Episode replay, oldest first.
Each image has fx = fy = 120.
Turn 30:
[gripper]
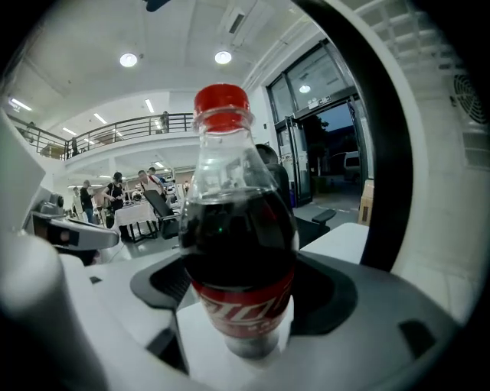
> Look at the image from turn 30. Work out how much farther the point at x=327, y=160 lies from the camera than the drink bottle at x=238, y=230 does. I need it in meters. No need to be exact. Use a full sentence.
From the camera, the point at x=327, y=160 is more distant than the drink bottle at x=238, y=230 by 2.6 meters.
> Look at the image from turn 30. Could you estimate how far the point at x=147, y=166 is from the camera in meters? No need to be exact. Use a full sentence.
Seen from the camera, the point at x=147, y=166 lies at a depth of 3.7 meters.
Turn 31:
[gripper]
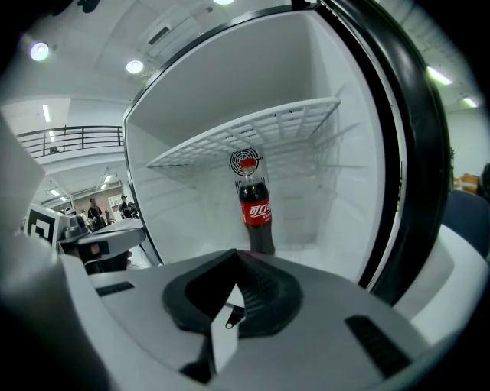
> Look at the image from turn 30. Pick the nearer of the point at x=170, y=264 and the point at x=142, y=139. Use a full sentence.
The point at x=170, y=264 and the point at x=142, y=139 differ in depth, and the closer of them is the point at x=170, y=264.
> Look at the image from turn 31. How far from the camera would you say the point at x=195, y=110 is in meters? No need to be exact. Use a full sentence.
The point at x=195, y=110 sits 0.2 meters from the camera.
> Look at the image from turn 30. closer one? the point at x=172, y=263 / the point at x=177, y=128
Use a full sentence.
Of the point at x=172, y=263 and the point at x=177, y=128, the lower depth value goes to the point at x=172, y=263.
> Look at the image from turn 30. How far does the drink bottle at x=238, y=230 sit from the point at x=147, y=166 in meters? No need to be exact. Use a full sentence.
The distance of the point at x=147, y=166 from the drink bottle at x=238, y=230 is about 5.2 meters.
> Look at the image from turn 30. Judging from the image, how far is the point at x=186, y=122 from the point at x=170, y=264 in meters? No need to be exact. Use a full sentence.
Measured point to point, the point at x=186, y=122 and the point at x=170, y=264 are 4.7 meters apart.
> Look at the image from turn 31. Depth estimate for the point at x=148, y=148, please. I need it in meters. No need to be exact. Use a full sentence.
The z-distance from the camera to the point at x=148, y=148 is 0.2 meters.
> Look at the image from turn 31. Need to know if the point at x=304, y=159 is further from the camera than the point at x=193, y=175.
Nope
